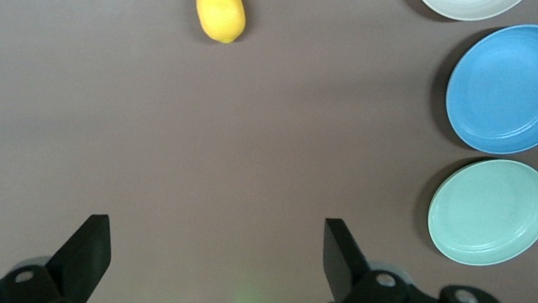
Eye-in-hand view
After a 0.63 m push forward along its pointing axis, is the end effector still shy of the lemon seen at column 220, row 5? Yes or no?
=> no
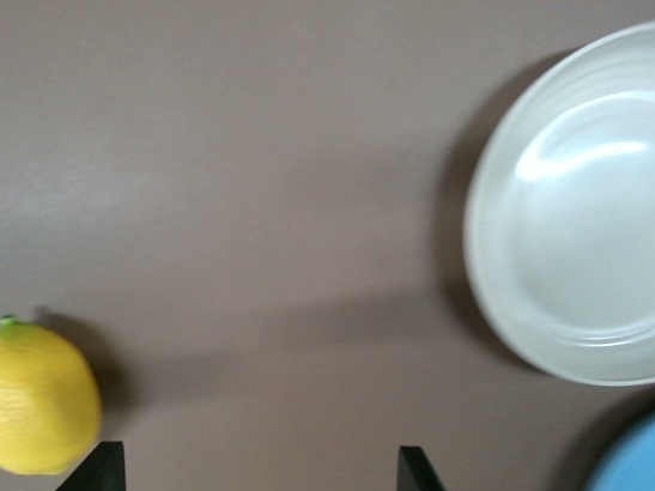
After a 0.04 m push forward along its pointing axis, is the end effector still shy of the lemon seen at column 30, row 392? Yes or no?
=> yes
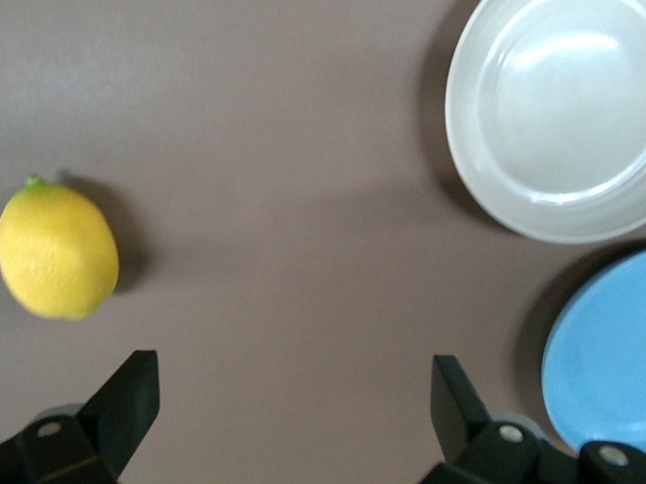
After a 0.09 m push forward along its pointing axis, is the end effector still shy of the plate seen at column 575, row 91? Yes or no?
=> yes
